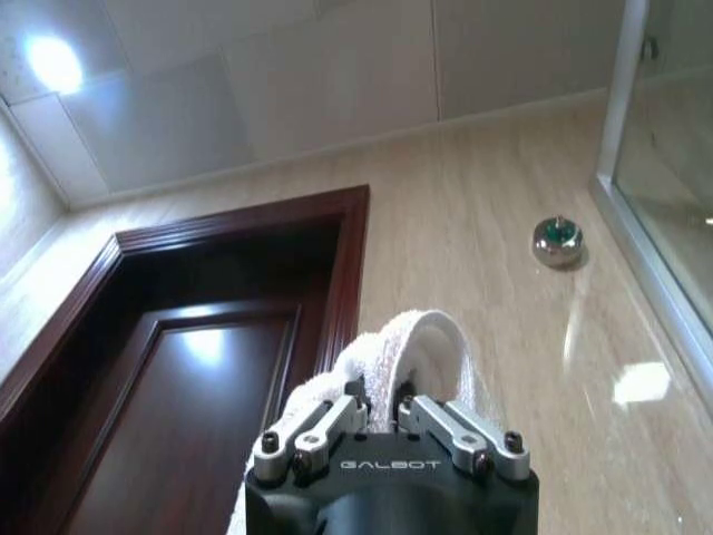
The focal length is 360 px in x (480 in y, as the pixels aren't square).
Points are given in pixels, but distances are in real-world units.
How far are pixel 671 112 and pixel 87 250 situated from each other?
4.954 feet

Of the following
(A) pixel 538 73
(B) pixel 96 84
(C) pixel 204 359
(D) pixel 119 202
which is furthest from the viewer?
(D) pixel 119 202

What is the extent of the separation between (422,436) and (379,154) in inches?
38.79

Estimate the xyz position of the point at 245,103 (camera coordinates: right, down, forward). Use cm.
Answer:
(-34.6, -39.0, 110.4)

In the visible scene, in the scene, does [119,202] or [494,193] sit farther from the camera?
[119,202]

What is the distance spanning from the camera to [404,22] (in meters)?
0.953

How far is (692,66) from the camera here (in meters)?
0.546

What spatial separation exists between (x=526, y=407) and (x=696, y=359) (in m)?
0.230

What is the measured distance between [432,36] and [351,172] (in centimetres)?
34.8

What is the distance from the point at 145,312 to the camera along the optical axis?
1.059 m

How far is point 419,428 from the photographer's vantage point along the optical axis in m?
0.163

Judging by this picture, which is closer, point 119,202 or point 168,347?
point 168,347

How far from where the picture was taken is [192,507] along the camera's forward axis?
67.7 centimetres

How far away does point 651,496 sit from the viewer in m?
0.443

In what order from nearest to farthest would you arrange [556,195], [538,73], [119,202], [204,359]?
1. [556,195]
2. [204,359]
3. [538,73]
4. [119,202]

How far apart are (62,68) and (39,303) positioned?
21.24 inches

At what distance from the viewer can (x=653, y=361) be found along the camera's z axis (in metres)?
0.541

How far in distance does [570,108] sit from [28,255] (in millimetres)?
1746

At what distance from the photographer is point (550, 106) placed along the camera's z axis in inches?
39.90

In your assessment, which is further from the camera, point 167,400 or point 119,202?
point 119,202

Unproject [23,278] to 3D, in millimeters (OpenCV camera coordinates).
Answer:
(-1069, 12, 1152)

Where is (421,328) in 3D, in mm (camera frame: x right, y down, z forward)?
(35, 23, 200)

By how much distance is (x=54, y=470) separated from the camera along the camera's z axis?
2.651 feet
